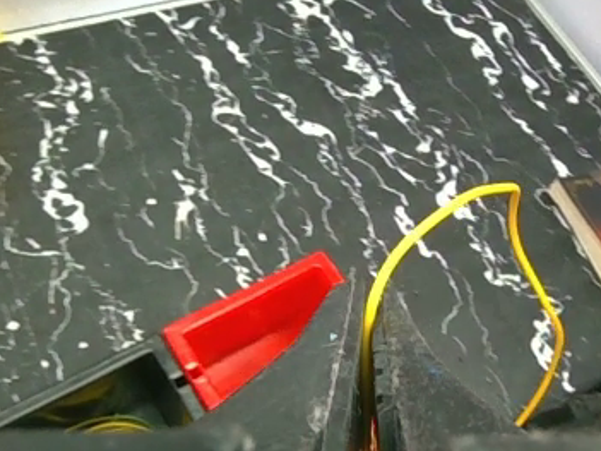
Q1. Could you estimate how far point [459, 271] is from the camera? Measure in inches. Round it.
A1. Around 24 inches.

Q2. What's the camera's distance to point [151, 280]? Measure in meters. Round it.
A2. About 0.56 meters from the camera.

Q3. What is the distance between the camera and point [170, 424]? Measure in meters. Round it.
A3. Close to 0.49 meters.

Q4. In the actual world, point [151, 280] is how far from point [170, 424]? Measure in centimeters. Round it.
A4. Just about 11 centimeters.

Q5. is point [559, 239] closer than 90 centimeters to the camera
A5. Yes.

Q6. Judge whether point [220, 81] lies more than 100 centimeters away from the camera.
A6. No.

